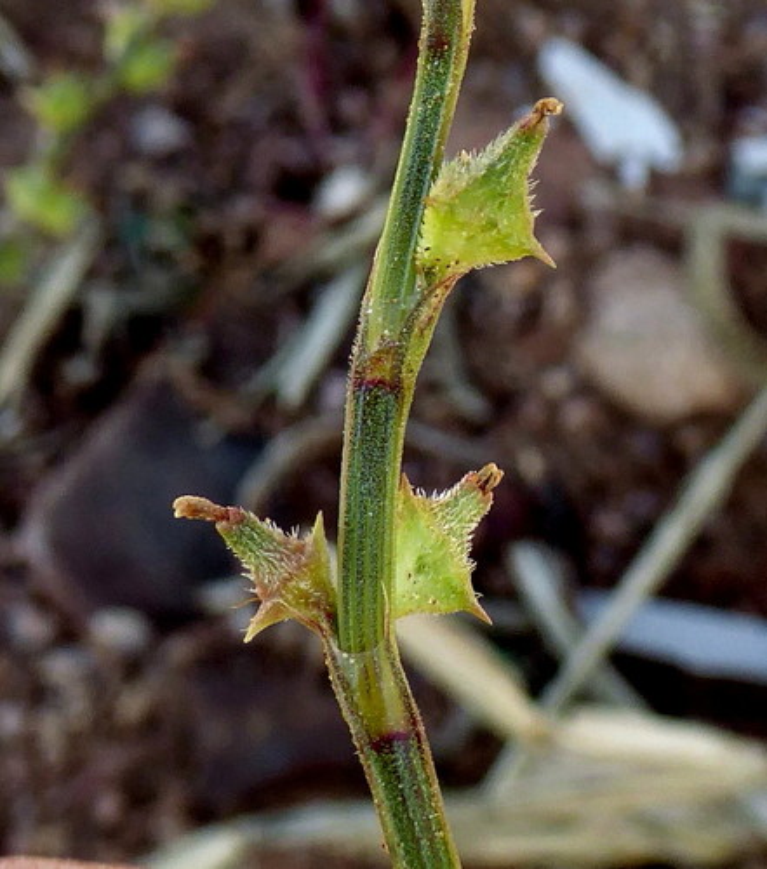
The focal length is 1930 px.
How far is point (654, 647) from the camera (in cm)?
12.8
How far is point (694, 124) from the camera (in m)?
0.14
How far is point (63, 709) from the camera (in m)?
0.14
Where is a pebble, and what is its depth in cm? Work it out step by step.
Pixel: (653, 343)
Edge pixels: (604, 263), (696, 412)
Apparent span = sqrt((696 - 604)^2 + (412 - 263)^2) = 175 px
Actual span: about 1.2 cm
Depth = focal length * actual span / apparent span = 1930 * 1.2 / 175 = 13.2 cm
